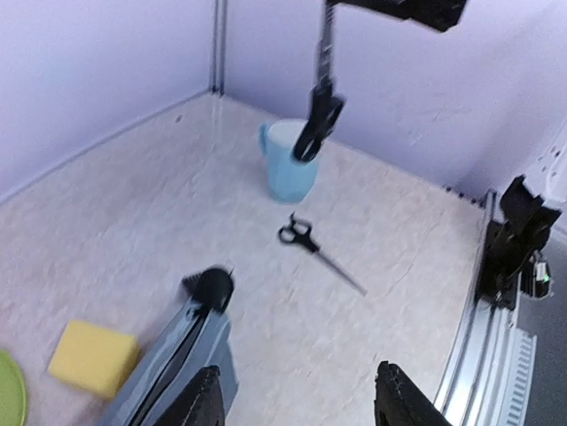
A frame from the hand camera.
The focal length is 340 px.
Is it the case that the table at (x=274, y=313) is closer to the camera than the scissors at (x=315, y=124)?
no
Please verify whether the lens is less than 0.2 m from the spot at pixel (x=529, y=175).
no
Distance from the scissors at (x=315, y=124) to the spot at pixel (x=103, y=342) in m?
approximately 0.300 m
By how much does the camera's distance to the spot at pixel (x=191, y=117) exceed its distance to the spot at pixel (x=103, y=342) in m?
approximately 0.424 m
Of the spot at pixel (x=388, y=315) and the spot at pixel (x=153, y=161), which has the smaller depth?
the spot at pixel (x=388, y=315)
